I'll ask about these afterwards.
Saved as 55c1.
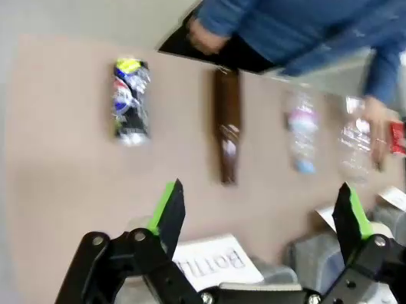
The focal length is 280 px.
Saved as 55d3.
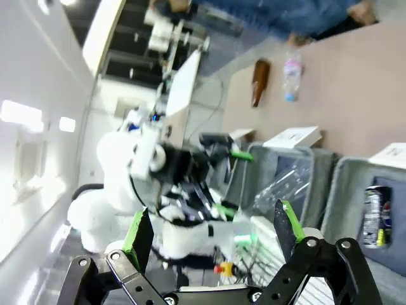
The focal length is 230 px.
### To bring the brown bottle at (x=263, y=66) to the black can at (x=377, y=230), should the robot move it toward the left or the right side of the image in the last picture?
right

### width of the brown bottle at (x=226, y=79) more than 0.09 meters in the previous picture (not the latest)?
No.

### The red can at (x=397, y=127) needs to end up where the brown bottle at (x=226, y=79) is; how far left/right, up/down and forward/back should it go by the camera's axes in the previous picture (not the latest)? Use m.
0.58 left; 0.09 up; 0.43 back

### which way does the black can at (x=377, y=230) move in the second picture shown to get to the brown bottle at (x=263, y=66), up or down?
up

